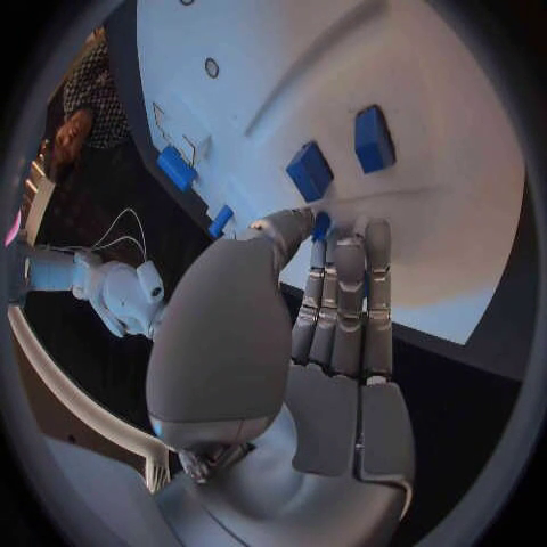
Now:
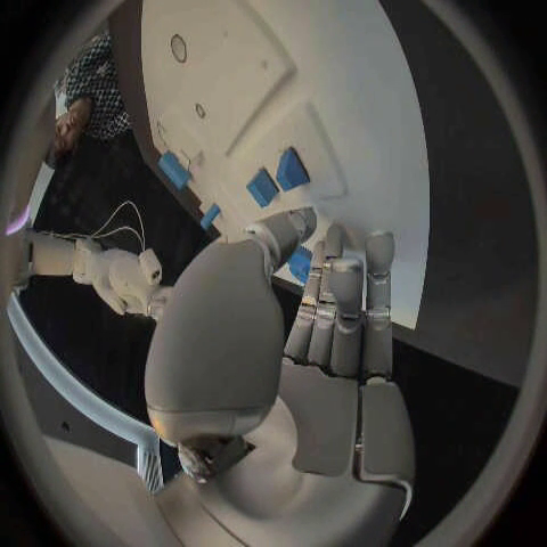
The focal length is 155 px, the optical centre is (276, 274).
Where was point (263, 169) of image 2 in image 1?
[313, 144]
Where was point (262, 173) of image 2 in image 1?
[311, 150]
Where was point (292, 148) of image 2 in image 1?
[375, 106]
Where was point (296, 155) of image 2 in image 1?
[382, 117]
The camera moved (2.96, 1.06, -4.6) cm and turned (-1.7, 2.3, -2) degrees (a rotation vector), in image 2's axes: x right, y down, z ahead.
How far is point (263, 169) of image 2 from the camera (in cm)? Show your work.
Same point in image 1: (313, 144)
Lens distortion: too large to triangulate
Estimated depth ≈ 11.8 cm
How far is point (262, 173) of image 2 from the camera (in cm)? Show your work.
Same point in image 1: (311, 150)
Lens distortion: too large to triangulate
Estimated depth ≈ 11.7 cm
